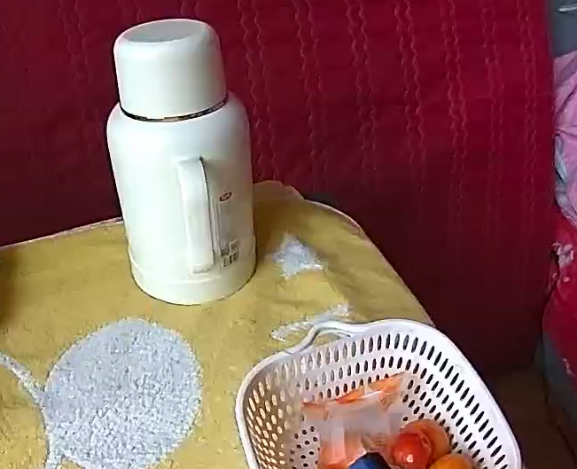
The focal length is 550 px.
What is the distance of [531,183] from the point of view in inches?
45.90

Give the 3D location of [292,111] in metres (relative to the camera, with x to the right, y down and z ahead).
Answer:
(0.015, -0.224, 0.985)

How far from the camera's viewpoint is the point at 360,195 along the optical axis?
41.77 inches

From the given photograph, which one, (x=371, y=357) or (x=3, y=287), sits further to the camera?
(x=3, y=287)

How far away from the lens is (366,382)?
402mm

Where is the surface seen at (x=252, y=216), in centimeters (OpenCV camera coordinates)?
(-3.4, -1.7, 52.0)

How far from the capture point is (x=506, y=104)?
1088mm

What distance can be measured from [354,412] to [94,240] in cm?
35.3

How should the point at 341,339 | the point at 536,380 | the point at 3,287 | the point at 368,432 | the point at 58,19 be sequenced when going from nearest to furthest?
the point at 368,432 → the point at 341,339 → the point at 3,287 → the point at 58,19 → the point at 536,380

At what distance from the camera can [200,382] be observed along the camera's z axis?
0.425 m

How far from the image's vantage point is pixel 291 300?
1.679 feet

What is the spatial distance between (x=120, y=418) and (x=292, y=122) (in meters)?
0.706

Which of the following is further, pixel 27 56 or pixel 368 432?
pixel 27 56

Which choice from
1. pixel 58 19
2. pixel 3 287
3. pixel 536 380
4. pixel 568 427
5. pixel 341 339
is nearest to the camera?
pixel 341 339

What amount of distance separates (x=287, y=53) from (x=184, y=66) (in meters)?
0.594

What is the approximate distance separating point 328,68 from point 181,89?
0.625 metres

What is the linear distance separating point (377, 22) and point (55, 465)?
91.6 centimetres

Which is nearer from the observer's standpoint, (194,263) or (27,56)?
(194,263)

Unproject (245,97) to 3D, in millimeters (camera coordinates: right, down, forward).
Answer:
(-67, -245, 955)

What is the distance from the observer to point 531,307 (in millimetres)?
1279

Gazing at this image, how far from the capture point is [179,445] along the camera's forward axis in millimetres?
380

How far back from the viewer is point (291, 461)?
376 mm

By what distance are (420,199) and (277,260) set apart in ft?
2.029
